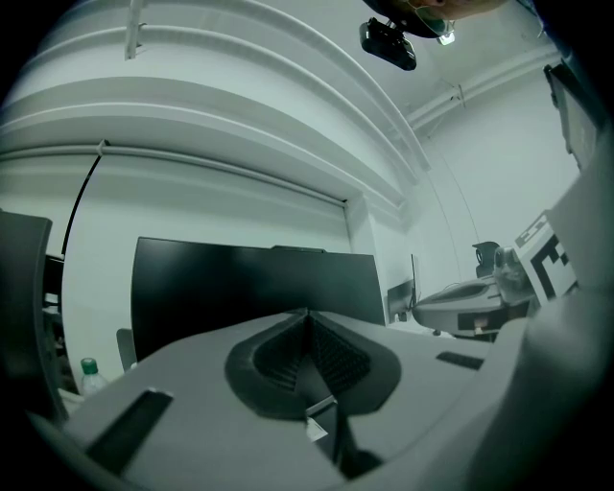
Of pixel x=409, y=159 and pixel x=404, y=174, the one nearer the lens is pixel x=404, y=174.
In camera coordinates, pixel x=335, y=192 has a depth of 111.2 centimeters.
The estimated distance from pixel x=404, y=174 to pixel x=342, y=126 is 76.3 centimeters.
